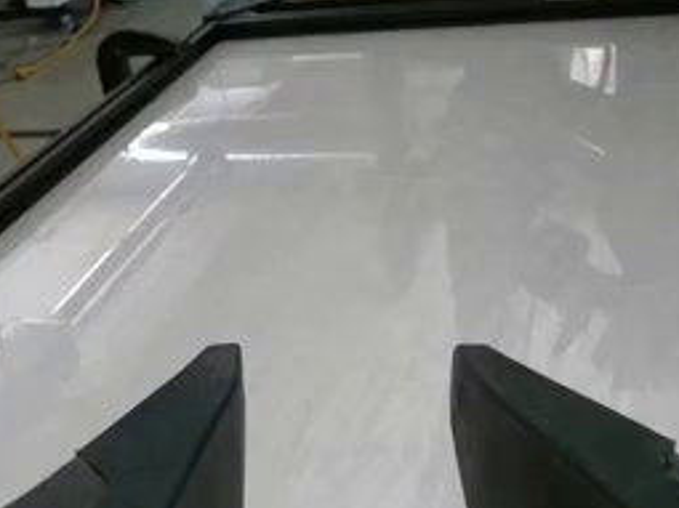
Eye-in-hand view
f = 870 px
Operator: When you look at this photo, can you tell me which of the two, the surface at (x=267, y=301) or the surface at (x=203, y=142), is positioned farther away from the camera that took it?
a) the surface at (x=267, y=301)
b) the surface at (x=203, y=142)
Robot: b)
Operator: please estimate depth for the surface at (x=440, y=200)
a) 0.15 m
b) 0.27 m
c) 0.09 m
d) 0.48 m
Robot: d)
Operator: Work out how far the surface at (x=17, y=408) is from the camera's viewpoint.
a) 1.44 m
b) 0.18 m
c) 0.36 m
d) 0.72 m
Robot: c)
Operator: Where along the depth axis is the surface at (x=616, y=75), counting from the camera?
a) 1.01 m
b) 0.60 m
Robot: b)
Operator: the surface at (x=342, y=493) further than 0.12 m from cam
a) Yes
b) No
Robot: a)
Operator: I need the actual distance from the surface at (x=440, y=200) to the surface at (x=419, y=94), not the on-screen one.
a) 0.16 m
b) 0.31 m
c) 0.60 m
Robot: a)
